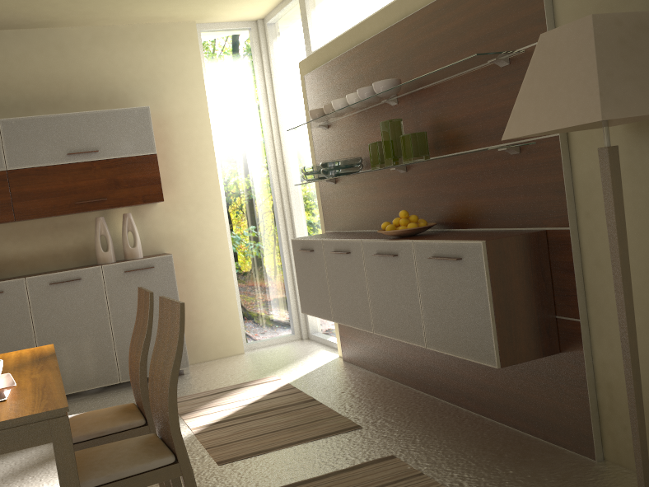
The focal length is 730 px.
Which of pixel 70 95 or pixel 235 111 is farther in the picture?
pixel 235 111

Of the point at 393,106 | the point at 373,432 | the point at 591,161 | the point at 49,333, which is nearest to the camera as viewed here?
the point at 591,161

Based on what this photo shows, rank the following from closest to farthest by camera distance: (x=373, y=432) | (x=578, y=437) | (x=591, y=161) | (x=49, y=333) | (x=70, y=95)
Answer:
(x=591, y=161)
(x=578, y=437)
(x=373, y=432)
(x=49, y=333)
(x=70, y=95)

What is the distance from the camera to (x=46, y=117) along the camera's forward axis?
5629mm

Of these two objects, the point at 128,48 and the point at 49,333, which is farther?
the point at 128,48

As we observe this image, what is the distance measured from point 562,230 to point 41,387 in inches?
87.8

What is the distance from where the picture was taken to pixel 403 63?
425cm

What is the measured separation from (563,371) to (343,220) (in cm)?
235

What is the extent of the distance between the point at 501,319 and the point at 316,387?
2.16 meters

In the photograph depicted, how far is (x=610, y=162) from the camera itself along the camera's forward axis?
99.6 inches

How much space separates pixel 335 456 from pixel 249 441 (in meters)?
0.63

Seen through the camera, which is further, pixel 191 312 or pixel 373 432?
pixel 191 312

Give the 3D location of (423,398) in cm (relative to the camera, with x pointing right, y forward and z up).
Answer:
(61, 454, -96)

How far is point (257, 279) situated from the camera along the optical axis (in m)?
6.77

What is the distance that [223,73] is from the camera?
663cm

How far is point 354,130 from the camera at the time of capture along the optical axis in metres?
4.98

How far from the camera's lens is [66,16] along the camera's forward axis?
570 centimetres

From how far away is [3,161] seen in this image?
551 cm

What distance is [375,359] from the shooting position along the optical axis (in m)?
5.25

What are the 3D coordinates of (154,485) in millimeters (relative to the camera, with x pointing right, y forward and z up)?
(-859, 3651, -1222)

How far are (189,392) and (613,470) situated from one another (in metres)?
3.22

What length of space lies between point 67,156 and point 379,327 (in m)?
2.97

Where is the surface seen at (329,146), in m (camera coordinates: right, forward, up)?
(0.04, 5.41, 0.72)
